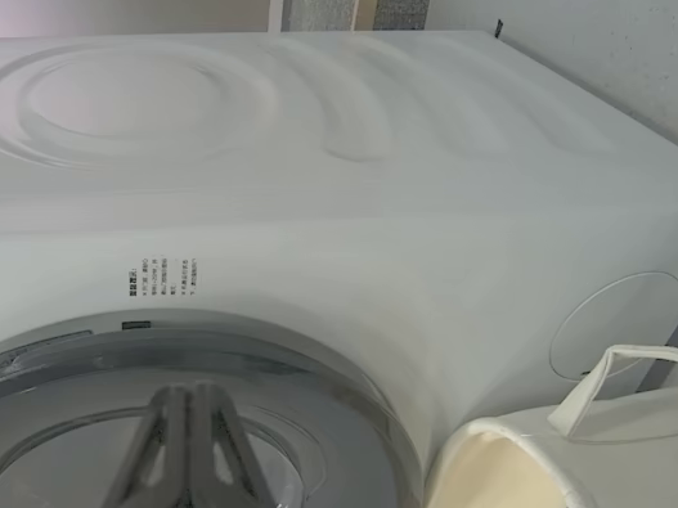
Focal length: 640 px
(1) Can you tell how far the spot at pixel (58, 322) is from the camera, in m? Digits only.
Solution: 0.410
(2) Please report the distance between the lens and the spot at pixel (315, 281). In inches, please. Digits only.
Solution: 17.9
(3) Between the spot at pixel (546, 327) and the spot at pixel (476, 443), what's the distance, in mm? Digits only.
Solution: 117
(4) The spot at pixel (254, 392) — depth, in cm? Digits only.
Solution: 44.4
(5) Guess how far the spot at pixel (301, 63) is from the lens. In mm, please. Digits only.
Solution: 691
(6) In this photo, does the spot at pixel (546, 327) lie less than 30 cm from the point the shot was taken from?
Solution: No.
